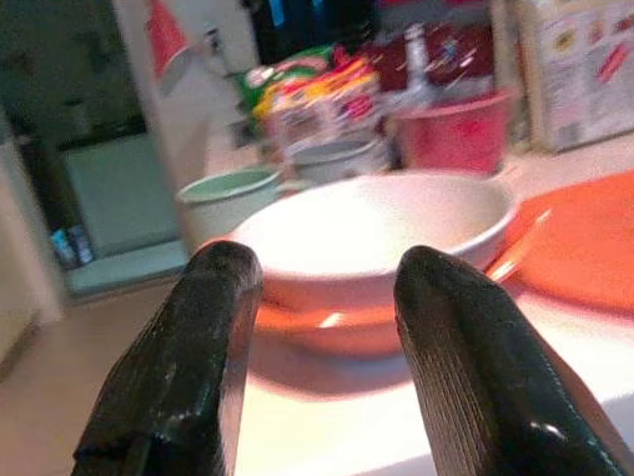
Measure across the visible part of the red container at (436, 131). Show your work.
Actual size ≈ 11.2 cm
Opposite edges: (397, 131), (506, 131)
Size in pixels = 506 - 397 = 109 px
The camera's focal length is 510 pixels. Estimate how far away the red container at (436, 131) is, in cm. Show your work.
Depth = focal length × actual size / size in pixels = 510 × 11.2 / 109 = 52.4 cm
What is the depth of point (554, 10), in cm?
51.4
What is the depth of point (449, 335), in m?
0.072
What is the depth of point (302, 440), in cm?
24.0
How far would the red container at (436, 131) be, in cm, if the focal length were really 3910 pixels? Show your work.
Depth = focal length × actual size / size in pixels = 3910 × 11.2 / 109 = 401.8 cm
